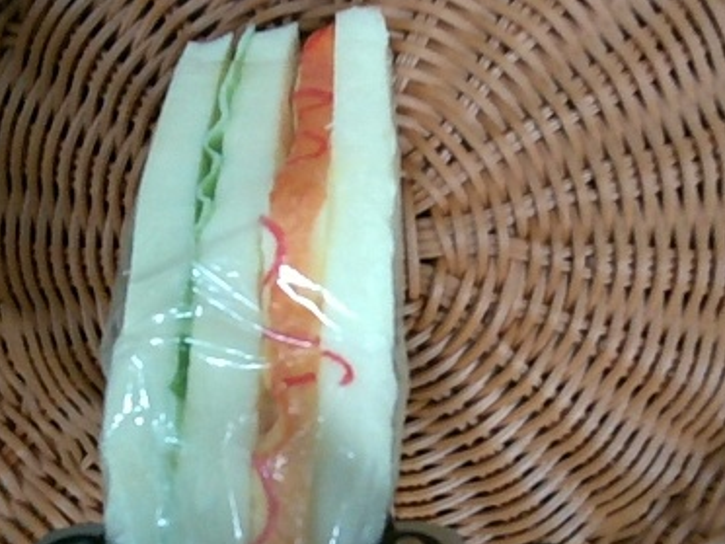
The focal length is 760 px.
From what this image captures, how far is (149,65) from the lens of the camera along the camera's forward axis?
0.191 meters

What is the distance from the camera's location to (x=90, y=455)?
0.711ft

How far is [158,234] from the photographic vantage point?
5.35 inches

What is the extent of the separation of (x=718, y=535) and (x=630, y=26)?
0.126m

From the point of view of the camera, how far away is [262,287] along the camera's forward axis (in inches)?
5.01

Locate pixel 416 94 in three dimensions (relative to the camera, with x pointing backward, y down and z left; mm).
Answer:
(-186, -44, -13)

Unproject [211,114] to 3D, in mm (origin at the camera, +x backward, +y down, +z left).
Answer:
(-149, -31, 30)

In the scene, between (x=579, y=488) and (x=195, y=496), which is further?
(x=579, y=488)

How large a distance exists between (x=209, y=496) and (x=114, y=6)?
131 millimetres

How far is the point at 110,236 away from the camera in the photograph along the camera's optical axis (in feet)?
0.662

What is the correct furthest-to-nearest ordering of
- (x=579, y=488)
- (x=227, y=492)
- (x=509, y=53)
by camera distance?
(x=579, y=488) > (x=509, y=53) > (x=227, y=492)

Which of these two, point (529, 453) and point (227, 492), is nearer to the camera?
point (227, 492)

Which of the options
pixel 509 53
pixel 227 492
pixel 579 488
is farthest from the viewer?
pixel 579 488

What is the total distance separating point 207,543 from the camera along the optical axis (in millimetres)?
114

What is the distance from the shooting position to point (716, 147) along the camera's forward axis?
7.06 inches

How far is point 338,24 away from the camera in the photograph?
0.159 meters

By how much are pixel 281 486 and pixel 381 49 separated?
8.9cm

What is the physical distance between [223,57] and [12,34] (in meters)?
0.073

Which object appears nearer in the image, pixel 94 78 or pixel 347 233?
pixel 347 233

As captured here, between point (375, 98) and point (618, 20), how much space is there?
69 millimetres

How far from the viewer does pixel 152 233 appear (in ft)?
0.448

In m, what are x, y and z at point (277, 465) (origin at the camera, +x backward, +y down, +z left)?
(-0.118, 0.030, 0.013)
